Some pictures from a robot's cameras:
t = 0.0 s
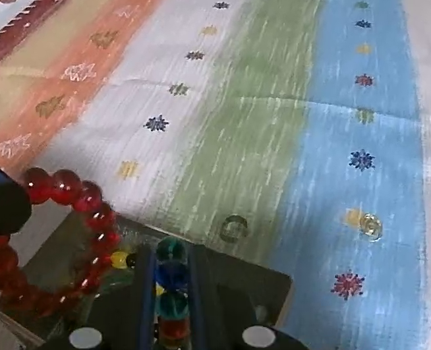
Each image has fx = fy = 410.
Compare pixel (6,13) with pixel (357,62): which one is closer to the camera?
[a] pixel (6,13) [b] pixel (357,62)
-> [b]
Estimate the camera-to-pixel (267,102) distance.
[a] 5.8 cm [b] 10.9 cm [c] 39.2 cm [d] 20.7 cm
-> [c]
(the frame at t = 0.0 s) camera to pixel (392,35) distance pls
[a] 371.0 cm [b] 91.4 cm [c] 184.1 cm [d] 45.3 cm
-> [d]
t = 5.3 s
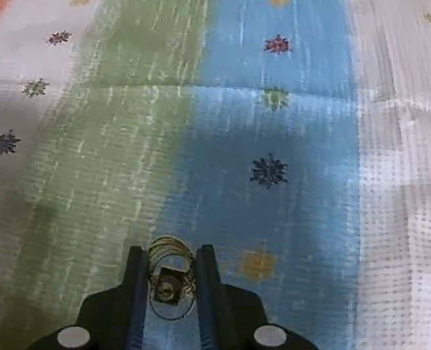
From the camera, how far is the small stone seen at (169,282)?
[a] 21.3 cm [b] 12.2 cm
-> [b]
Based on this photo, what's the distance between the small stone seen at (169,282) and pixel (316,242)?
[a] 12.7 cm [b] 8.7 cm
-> [a]
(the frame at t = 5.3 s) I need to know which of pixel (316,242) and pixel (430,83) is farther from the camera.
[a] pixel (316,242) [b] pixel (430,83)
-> [b]
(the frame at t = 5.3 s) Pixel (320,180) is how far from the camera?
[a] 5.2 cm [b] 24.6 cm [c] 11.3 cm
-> [b]
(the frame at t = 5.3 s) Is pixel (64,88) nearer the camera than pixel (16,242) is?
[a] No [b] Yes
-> [a]
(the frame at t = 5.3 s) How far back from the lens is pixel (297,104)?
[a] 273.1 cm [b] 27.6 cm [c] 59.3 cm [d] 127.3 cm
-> [b]
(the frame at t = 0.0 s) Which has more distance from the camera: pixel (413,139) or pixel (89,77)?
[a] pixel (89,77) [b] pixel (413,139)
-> [a]
